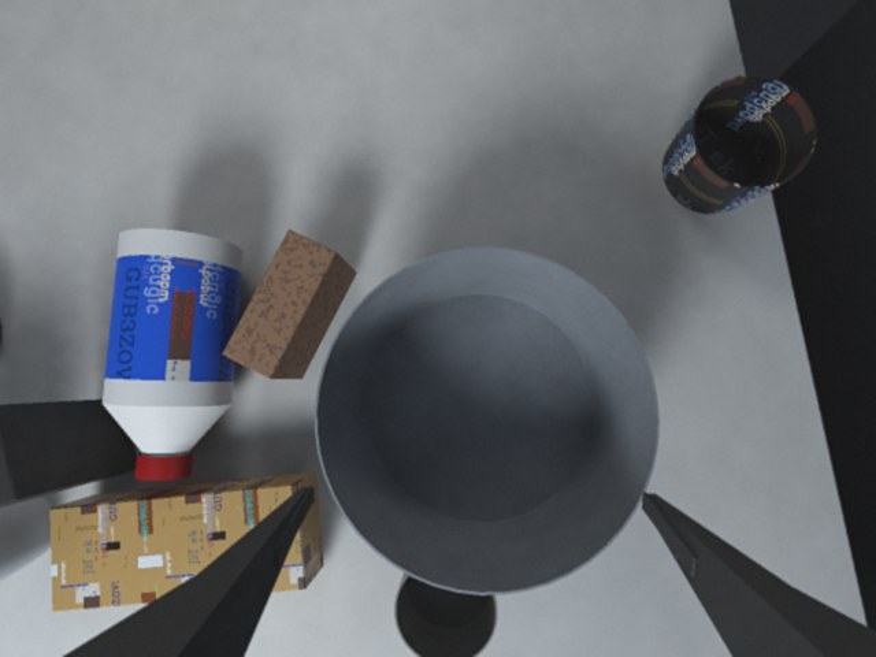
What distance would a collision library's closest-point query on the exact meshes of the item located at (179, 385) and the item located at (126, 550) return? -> 0.01 metres.
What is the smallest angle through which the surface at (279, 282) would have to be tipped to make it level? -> 0 deg.
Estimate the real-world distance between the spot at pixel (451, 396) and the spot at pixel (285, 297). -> 0.12 metres.
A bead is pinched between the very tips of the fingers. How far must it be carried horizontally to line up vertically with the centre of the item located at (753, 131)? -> 0.24 metres.
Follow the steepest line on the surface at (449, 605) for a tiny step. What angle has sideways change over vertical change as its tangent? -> 90 deg.
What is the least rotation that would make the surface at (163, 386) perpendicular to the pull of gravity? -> 24 deg.
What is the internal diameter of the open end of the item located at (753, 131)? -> 0.07 metres.
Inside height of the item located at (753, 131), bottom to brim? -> 0.05 metres.
